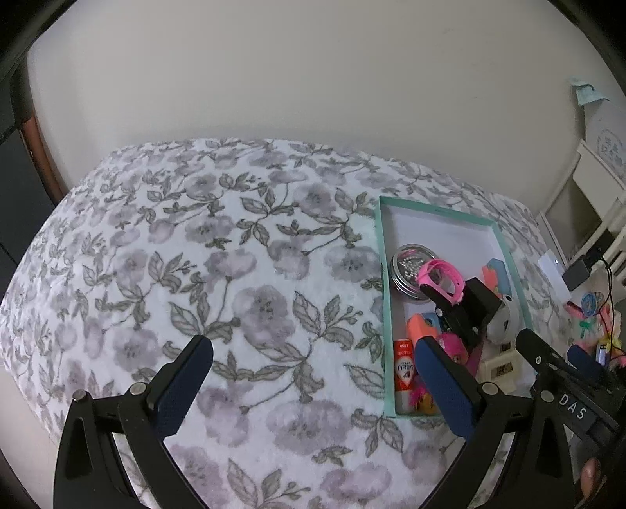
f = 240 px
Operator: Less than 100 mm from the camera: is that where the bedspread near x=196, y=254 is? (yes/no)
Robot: No
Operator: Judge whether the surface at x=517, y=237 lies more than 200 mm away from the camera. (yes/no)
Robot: Yes
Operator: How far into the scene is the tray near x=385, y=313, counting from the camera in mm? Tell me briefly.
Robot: I'd estimate 245 mm.
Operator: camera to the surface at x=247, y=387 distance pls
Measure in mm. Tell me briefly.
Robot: It's 210 mm away.
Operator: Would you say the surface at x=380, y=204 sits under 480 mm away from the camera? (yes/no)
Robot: Yes
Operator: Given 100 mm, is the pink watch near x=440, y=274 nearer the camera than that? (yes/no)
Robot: No
